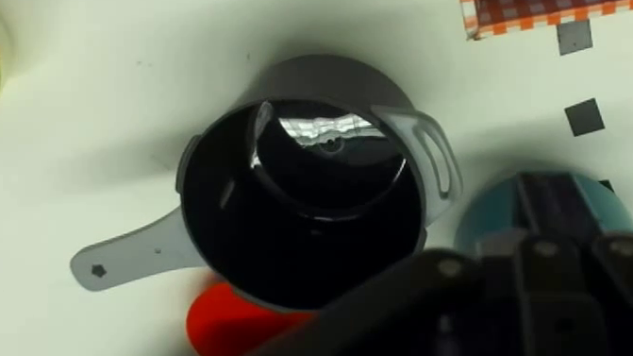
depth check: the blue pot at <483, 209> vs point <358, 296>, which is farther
The blue pot at <483, 209>, it's more distant.
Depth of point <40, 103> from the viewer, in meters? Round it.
It's roughly 0.41 meters from the lens.
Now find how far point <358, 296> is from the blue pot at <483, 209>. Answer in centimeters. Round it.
Looks like 29 centimeters.
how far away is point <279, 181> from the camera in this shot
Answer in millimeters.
The depth is 410 millimeters.
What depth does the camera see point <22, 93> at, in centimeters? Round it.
It's about 41 centimeters away.
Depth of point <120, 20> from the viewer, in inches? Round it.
15 inches, roughly.
